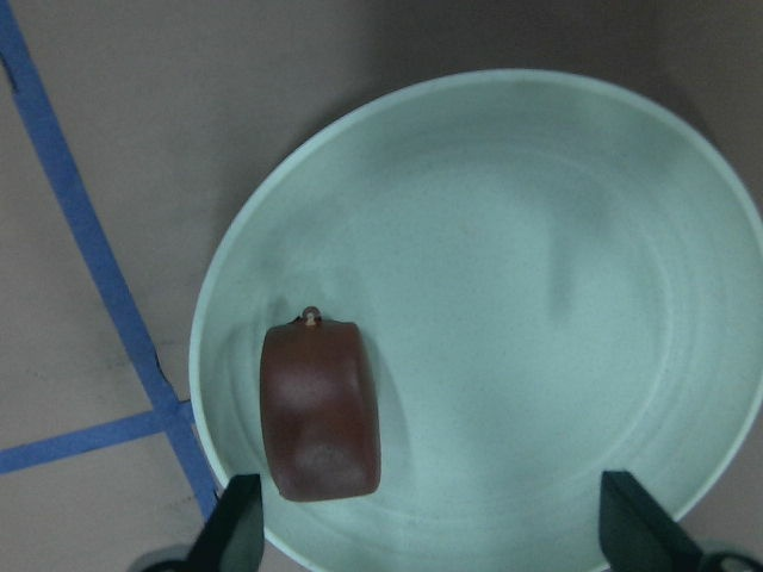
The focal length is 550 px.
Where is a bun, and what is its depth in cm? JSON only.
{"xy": [318, 412], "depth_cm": 16.9}
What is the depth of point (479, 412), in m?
0.216
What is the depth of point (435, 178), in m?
0.183
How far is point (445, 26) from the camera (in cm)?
17.2
